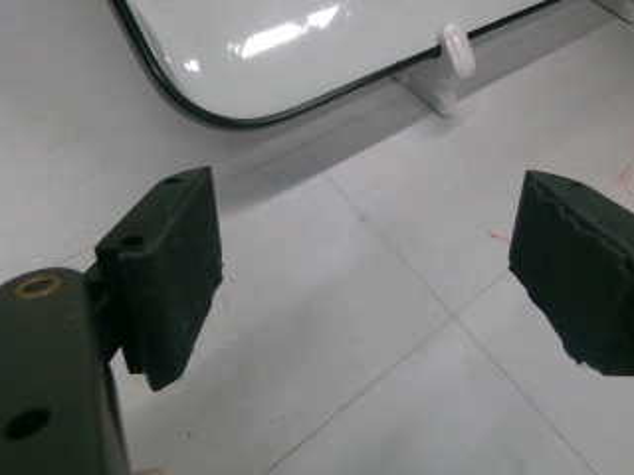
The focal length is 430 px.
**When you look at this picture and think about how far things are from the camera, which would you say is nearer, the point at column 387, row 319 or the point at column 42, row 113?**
The point at column 387, row 319

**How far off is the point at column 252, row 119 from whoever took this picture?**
14.5 cm

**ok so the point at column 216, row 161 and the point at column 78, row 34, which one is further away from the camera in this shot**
The point at column 78, row 34

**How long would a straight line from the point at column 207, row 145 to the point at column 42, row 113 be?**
6.8 cm

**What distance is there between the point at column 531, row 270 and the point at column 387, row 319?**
5.9 cm

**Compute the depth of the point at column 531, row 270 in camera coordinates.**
9.8 cm

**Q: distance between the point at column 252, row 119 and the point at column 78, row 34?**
12.3 cm

